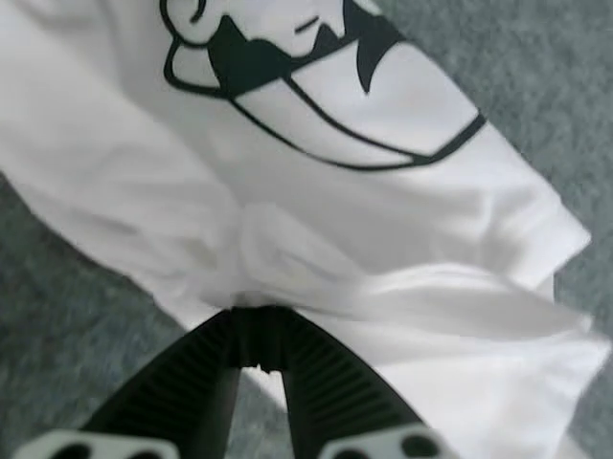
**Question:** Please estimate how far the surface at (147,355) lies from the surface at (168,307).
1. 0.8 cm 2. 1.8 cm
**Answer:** 2

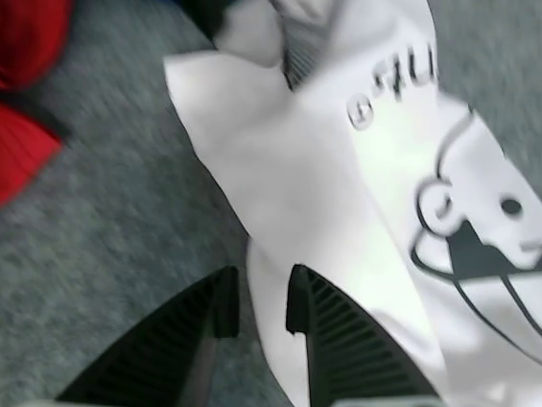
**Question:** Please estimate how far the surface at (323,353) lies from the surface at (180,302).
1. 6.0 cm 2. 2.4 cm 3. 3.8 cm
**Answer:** 3

